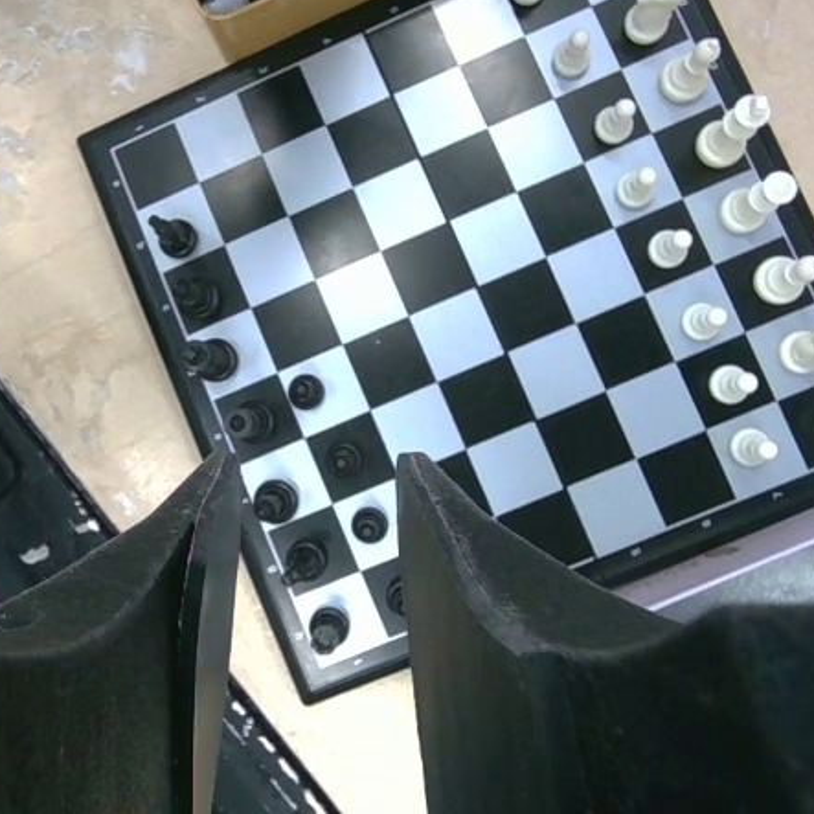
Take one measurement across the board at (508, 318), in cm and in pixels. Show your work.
Physical size ~ 27.7 cm
Endpoints: (378, 0), (616, 582)
Apparent size = sqrt((616 - 378)**2 + (582 - 0)**2) = 629 px
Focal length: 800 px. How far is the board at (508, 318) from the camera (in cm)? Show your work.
Distance from the camera = focal length * physical size / apparent size = 800 * 27.7 / 629 = 35.2 cm
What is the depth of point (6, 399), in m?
0.390
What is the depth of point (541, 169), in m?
0.348
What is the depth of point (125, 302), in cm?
38.4
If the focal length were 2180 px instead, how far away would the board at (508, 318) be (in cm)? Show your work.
Distance from the camera = focal length * physical size / apparent size = 2180 * 27.7 / 629 = 96.0 cm
